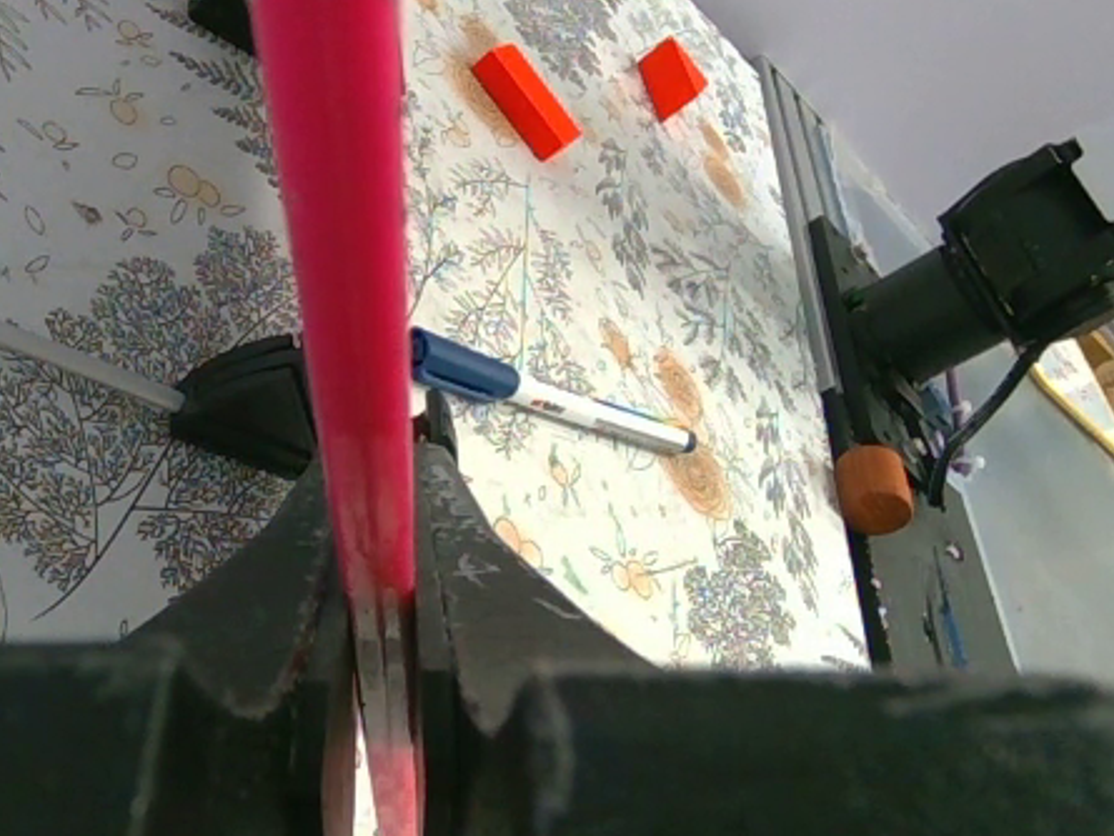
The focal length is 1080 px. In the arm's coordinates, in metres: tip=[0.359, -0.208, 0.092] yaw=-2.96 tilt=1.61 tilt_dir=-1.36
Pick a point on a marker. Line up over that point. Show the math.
Marker: pixel (469, 374)
Going straight down, the gripper lands at: (89, 678)
Offset right in the image ≈ 0.092 m
Offset up in the image ≈ 0.118 m
Image right, in the arm's axes = (cos(yaw), sin(yaw)) = (cos(-2.96), sin(-2.96)) = (-0.984, -0.181)
Image up, in the arm's axes = (-sin(yaw), cos(yaw)) = (0.181, -0.984)
Move = offset right × image right + offset up × image up = 0.092 × (-0.984, -0.181) + 0.118 × (0.181, -0.984) = (-0.069, -0.133) m
Goal = tip + move = (0.359, -0.208) + (-0.069, -0.133) = (0.290, -0.341) m
Length of the move = √((-0.069)² + (-0.133)²) = 0.150 m
Lined up before moving (within 0.02 m)? 0.150 ≥ 0.02, so no
